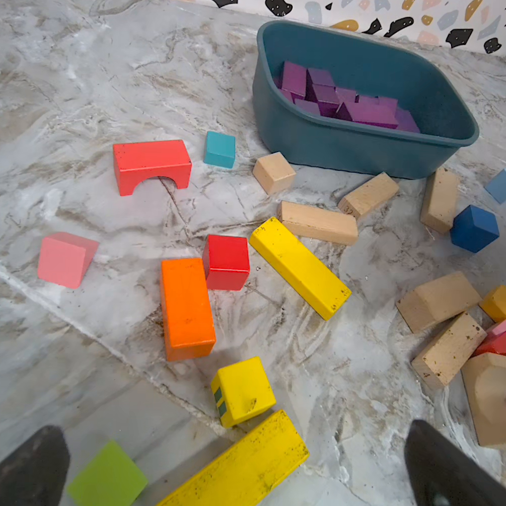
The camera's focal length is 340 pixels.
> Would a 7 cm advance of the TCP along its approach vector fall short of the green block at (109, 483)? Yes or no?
No.
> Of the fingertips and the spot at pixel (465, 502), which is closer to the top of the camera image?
The fingertips.
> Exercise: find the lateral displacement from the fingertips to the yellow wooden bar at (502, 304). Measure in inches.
9.5 in to the right.
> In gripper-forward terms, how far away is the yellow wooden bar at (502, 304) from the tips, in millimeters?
190 mm.
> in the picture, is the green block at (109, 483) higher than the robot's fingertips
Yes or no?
No.
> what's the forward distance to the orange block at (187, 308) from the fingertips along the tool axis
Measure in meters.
0.111 m.
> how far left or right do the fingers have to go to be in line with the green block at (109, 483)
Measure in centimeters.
6.6 cm to the left.
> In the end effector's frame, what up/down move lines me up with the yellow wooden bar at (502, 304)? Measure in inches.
3.8 in down.
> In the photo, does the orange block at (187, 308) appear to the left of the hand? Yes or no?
Yes.
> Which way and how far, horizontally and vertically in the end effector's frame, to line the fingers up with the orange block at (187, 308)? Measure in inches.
1.2 in to the left; 1.6 in down.
